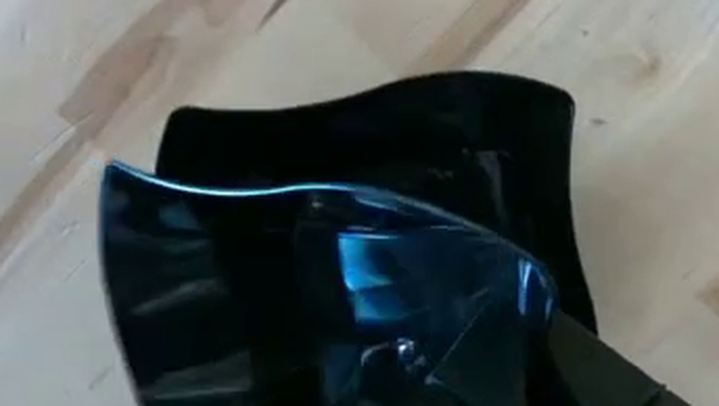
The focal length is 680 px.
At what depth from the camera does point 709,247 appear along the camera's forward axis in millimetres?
170

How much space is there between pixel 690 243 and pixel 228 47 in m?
0.130

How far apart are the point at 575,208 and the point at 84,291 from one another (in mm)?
127

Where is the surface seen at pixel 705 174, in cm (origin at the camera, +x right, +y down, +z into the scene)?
(9.2, -0.8, 16.8)

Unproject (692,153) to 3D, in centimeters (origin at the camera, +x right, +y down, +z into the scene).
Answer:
(8.8, -1.3, 16.7)

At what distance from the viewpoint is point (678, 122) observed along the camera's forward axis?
0.167m

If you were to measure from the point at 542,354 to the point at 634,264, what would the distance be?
10.2 centimetres

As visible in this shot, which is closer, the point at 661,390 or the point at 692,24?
the point at 661,390

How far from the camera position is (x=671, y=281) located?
0.172 meters

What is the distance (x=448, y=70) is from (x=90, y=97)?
0.087m

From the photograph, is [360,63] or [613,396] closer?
[613,396]

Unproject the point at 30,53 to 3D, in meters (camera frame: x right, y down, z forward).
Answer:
(-0.078, -0.036, 0.177)

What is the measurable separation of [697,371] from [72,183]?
0.171 m

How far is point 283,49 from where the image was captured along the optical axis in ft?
0.565

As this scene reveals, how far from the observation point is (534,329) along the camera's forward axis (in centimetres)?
9.0

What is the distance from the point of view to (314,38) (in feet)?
0.562

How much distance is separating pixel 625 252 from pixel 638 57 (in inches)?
2.01

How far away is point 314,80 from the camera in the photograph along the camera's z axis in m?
0.173

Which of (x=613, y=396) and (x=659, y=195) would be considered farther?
(x=659, y=195)

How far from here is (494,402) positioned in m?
0.069

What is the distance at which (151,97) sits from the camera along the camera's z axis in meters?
0.176
